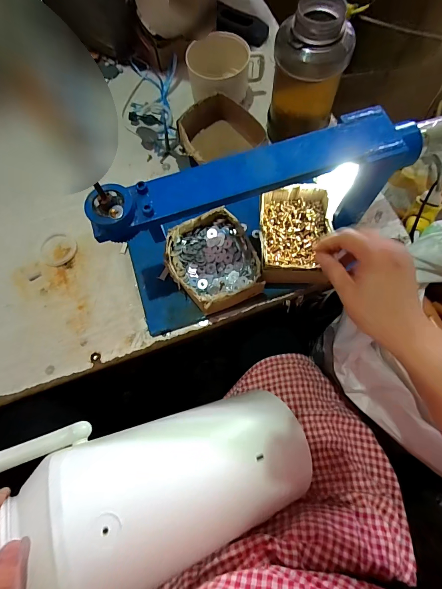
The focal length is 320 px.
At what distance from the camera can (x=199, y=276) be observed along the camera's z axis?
1.495 ft

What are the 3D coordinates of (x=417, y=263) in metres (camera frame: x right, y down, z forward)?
(0.258, -0.041, 0.413)

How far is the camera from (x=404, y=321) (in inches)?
11.92

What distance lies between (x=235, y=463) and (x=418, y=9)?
4.369 ft

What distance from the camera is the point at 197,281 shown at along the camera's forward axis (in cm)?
45.2

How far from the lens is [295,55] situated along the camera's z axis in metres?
0.435

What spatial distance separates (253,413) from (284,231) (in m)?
0.264

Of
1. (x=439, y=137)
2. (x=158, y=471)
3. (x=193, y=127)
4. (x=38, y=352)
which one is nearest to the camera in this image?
(x=158, y=471)

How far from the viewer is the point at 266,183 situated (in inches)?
13.31

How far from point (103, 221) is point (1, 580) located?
30.5 cm

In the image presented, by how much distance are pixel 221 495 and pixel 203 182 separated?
0.336 metres

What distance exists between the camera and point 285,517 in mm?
403

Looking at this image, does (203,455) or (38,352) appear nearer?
(203,455)

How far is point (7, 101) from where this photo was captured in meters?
0.577

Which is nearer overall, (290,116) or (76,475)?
(76,475)

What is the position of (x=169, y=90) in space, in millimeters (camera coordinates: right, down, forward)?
(-101, -397, 613)

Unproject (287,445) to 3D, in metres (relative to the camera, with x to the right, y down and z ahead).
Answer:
(0.081, 0.185, 0.386)

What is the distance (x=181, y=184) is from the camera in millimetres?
336

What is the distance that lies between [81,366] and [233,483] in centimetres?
26.5

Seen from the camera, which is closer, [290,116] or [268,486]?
[268,486]

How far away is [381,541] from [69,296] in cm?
53.2

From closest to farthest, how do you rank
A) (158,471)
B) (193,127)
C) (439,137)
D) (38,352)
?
1. (158,471)
2. (439,137)
3. (38,352)
4. (193,127)

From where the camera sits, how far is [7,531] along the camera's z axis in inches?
10.66
